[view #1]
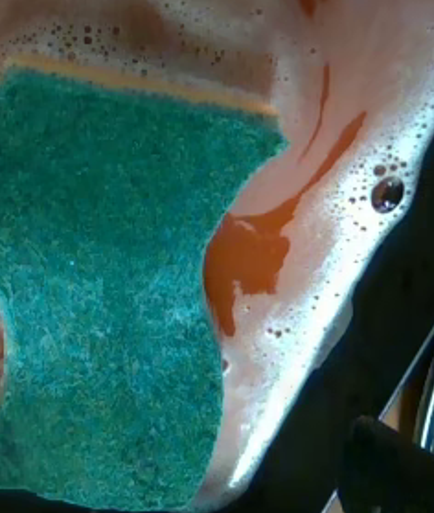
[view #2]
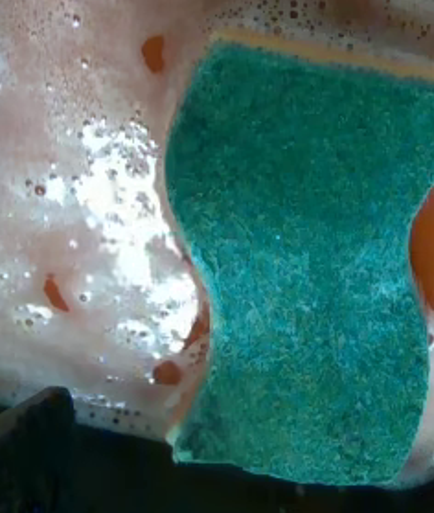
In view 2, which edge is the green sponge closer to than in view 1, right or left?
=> right
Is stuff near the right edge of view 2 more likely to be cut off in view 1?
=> no
